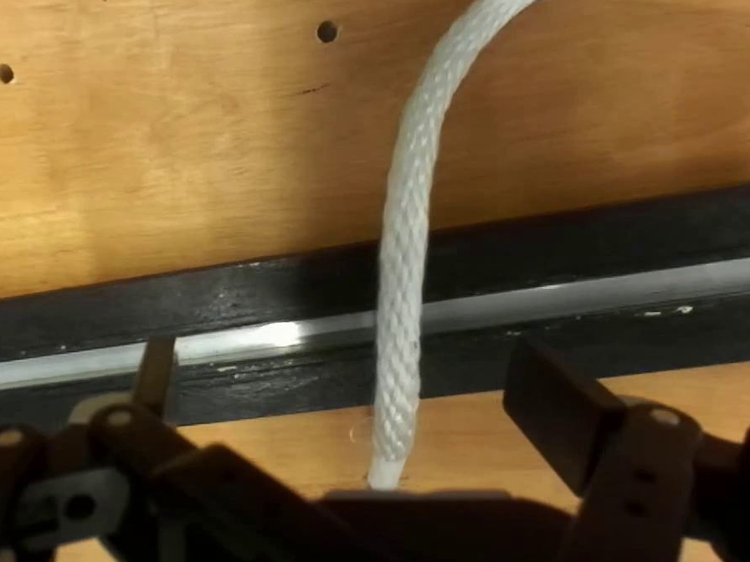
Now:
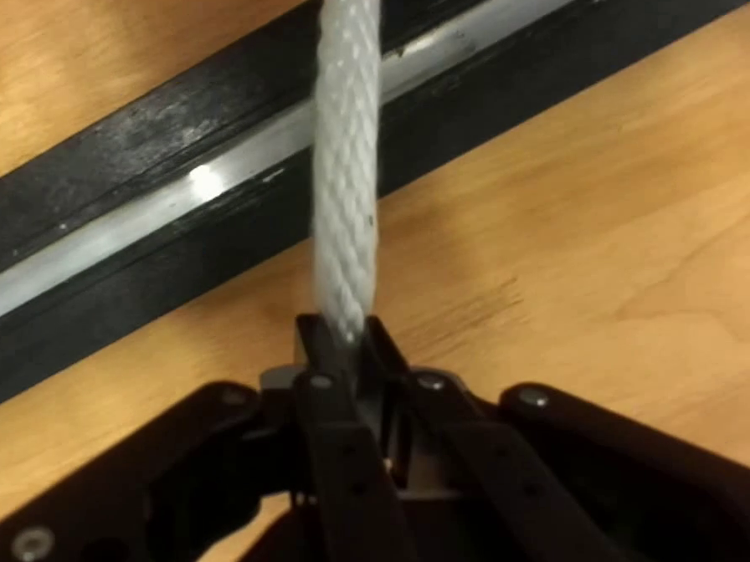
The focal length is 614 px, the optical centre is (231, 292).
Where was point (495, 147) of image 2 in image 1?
hidden
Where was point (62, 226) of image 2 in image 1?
[62, 347]
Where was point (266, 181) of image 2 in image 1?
[219, 370]
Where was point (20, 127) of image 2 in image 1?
[67, 229]
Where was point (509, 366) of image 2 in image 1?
hidden
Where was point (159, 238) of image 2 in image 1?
[129, 380]
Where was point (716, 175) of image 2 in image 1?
hidden
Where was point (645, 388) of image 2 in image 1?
out of view
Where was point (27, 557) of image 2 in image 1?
on the gripper
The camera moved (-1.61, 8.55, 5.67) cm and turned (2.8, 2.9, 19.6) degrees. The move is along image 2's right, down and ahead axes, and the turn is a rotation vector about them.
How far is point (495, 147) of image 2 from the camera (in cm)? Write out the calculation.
Match in image 1: hidden, so can't triangulate
Depth ≈ 25.8 cm
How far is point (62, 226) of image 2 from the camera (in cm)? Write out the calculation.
Match in image 1: (62, 347)
Lens distortion: small
Corrected for the turn = (62, 347) rotated by (-2.8, -2.9, -19.6) degrees = (61, 438)
Shift in y = 438 − 226 = 212 px
Pixels from centre = 438 − 292 = 146 px
Depth = (focal length × move down − pixels from centre × move ahead) ÷ shift = (614 × 8.55 − 146 × 5.67) ÷ 212 = (5249.7 − 827.82) ÷ 212 = 4421.88 ÷ 212 = 20.9 cm
